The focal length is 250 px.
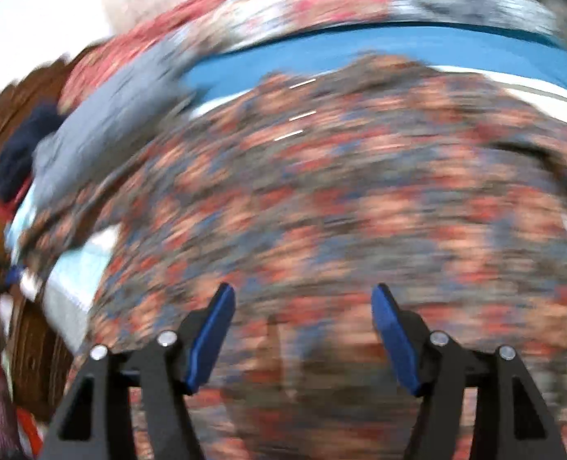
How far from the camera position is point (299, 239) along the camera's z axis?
0.185 meters

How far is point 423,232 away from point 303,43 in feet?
1.758

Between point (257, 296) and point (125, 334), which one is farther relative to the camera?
point (125, 334)

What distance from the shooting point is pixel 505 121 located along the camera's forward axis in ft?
0.507

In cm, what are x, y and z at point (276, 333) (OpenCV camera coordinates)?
(-0.5, 6.8, 15.7)

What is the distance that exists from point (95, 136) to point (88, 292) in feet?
0.958

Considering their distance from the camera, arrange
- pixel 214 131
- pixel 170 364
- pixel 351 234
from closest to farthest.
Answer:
pixel 170 364 < pixel 351 234 < pixel 214 131

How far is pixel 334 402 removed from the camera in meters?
0.122

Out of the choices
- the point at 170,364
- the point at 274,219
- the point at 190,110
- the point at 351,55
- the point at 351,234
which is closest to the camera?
the point at 170,364

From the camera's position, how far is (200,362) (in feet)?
0.231

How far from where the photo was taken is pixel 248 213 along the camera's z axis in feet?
0.708

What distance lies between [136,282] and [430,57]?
525 millimetres

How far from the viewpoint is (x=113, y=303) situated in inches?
9.22

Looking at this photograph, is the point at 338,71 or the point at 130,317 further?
the point at 338,71

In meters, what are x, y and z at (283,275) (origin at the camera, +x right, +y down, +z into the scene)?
(0.000, 0.032, 0.176)

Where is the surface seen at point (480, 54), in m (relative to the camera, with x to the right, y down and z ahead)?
(0.341, -0.318, 0.261)

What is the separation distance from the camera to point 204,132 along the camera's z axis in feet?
0.946

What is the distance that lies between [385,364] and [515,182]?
0.567 ft

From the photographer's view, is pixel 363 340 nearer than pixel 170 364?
No

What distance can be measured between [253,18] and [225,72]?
206 millimetres

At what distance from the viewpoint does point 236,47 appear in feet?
1.902

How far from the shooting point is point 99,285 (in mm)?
265

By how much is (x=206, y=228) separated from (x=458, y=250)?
0.207m
